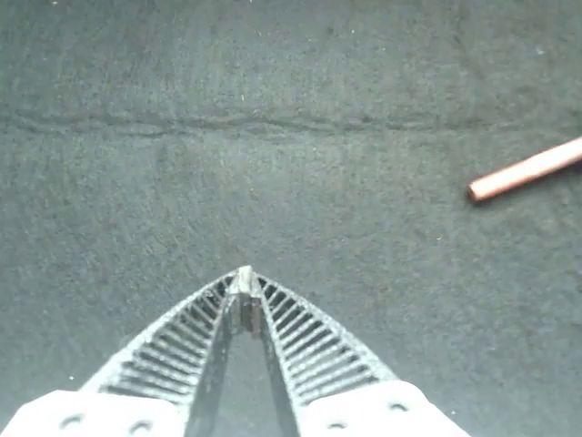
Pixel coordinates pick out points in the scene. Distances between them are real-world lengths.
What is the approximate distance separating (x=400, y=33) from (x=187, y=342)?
0.657 ft

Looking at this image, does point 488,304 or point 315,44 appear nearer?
point 488,304

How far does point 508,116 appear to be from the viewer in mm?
203

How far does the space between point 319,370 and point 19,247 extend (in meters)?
0.174

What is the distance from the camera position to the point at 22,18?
24.2cm

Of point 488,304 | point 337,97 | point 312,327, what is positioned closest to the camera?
point 312,327

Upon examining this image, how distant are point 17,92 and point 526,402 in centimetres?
28.6

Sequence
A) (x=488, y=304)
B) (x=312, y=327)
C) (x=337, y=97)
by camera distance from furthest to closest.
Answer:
1. (x=337, y=97)
2. (x=488, y=304)
3. (x=312, y=327)

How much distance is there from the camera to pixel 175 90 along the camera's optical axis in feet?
0.719

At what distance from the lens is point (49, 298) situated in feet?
0.616

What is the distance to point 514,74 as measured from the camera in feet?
0.690

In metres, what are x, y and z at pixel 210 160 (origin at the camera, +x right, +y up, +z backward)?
(-0.036, 0.026, -0.205)

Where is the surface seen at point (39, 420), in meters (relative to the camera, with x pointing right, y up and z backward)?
(-0.040, -0.034, -0.068)

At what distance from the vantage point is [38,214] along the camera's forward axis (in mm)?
201

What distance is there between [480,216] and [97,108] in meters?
0.198

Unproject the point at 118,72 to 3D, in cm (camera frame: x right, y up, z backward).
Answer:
(-8.9, 7.6, -22.5)

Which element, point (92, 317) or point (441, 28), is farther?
point (441, 28)

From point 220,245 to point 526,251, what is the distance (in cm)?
13.6

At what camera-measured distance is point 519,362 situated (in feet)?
0.552

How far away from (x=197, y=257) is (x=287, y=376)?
0.114 meters

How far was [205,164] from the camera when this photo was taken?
8.04 inches

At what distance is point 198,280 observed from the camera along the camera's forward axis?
18.6 centimetres
